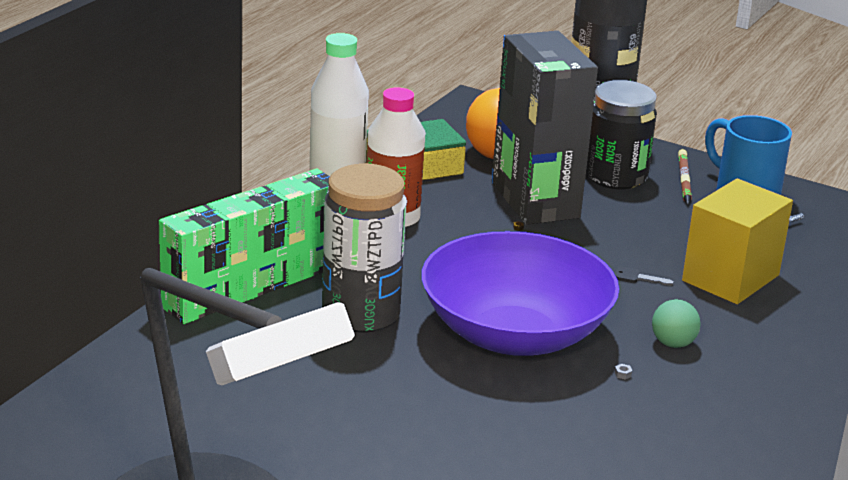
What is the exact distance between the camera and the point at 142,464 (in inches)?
49.88

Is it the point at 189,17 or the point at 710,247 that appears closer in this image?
the point at 710,247

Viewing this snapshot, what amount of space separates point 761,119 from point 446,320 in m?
0.49

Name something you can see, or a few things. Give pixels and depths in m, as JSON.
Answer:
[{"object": "ball", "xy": [676, 323], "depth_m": 1.461}, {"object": "block", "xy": [736, 240], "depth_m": 1.534}]

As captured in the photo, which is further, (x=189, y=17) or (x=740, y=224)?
(x=189, y=17)

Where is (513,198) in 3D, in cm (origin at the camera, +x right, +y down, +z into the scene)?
(9.1, -4.2, 169.6)

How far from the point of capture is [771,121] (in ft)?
5.71

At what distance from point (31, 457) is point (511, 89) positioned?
2.061ft

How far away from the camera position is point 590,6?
1.75 m

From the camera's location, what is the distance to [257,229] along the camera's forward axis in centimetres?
148.9

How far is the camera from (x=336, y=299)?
1465 mm

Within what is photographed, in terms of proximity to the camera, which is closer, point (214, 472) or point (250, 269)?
point (214, 472)

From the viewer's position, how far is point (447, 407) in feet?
4.55

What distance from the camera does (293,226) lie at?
1517 mm

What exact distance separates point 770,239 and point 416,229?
1.133 ft

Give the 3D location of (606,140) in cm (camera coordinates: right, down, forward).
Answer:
(18.9, -10.3, 172.5)

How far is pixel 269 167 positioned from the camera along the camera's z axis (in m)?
3.37

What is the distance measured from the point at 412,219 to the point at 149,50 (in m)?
0.47
